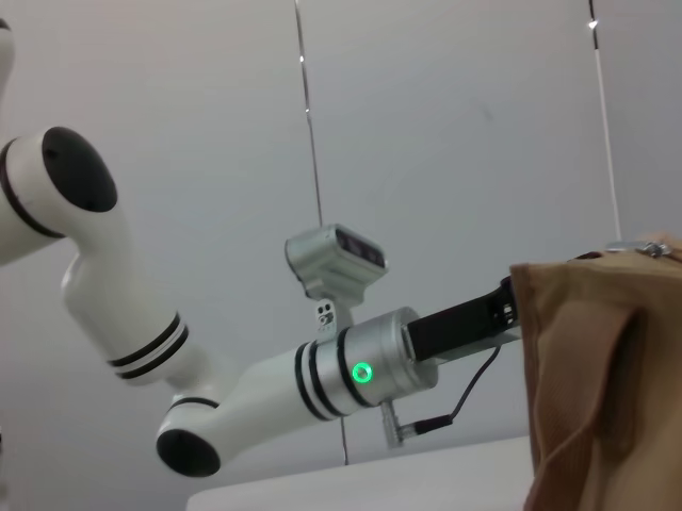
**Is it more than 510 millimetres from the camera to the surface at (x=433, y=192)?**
Yes.

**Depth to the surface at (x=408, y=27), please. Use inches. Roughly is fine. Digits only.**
34

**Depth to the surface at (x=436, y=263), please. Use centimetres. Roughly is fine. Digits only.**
85

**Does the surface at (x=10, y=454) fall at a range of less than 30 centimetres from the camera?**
No.

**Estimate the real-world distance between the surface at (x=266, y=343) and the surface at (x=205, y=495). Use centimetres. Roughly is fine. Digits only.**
19

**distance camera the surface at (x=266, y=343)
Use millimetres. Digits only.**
817

